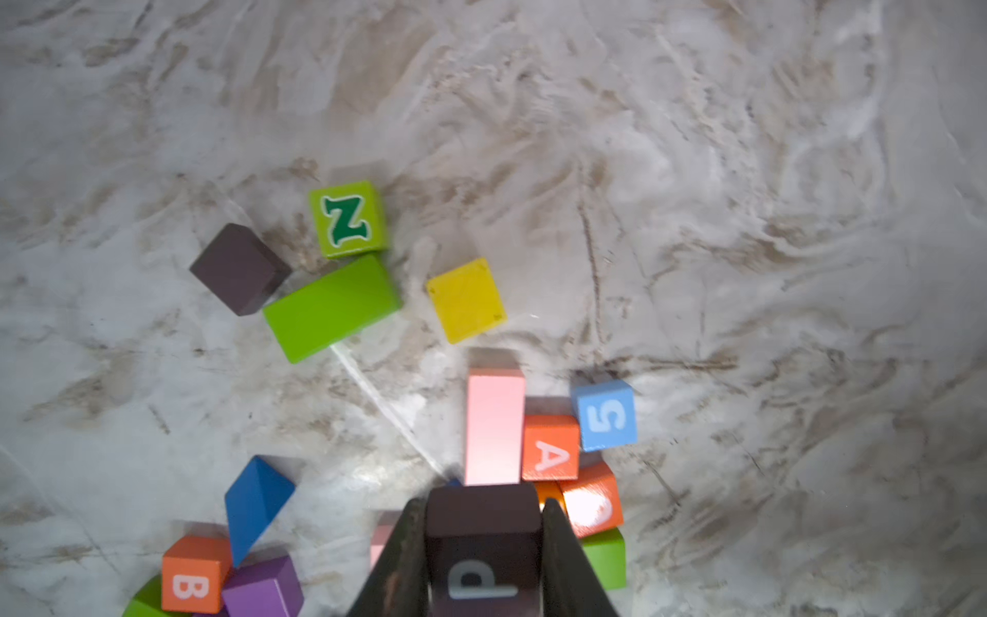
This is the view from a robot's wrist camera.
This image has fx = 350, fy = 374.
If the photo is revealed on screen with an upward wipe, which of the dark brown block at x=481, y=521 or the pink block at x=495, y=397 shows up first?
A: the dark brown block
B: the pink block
A
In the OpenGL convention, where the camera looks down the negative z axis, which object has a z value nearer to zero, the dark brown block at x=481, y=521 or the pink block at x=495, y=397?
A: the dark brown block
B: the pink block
A
